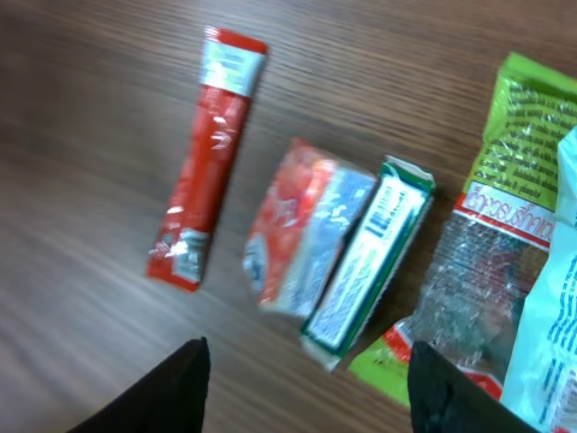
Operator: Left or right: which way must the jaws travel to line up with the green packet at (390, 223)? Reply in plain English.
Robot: I'm going with right.
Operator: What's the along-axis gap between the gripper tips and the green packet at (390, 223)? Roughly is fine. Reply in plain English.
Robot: Roughly 8 cm ahead of the tips.
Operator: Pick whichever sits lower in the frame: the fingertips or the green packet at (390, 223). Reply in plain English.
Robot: The fingertips are lower in the frame.
